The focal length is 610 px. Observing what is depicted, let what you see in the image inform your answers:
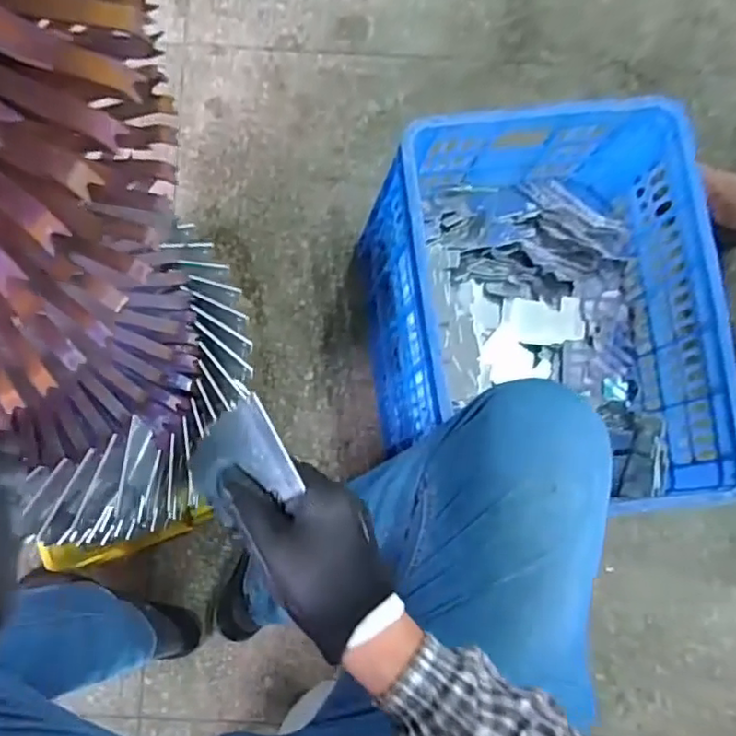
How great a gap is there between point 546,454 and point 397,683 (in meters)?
0.25

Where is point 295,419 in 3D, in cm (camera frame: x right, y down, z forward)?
(-11.9, 8.5, 93.7)

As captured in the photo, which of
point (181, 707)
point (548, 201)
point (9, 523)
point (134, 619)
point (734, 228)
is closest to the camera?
point (9, 523)

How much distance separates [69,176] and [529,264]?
786 mm

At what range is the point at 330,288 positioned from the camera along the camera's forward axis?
98.9 centimetres

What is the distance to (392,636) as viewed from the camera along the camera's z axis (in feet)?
1.19

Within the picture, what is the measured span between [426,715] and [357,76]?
0.96 m

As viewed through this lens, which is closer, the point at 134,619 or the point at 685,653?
the point at 134,619

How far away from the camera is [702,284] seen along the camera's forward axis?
2.683 feet

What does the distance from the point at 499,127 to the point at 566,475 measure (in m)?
0.48

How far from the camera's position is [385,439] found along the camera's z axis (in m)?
0.93

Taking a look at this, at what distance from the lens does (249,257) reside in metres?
0.96

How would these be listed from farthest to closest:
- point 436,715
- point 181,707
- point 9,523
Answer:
point 181,707, point 436,715, point 9,523

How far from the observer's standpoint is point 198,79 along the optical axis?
0.99 meters

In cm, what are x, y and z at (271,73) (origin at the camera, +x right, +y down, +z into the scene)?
(-16.6, -43.9, 102.7)

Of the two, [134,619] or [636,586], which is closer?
[134,619]

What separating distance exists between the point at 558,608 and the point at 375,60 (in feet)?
2.87

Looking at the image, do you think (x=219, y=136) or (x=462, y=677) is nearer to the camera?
(x=462, y=677)

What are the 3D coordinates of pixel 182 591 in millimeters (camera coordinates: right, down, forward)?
(-274, 333, 825)

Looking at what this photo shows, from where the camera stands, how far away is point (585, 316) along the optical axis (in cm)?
93.5

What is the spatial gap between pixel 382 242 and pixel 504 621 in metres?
0.55

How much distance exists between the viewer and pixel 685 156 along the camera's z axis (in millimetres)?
830

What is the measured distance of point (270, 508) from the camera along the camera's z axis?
0.38 meters
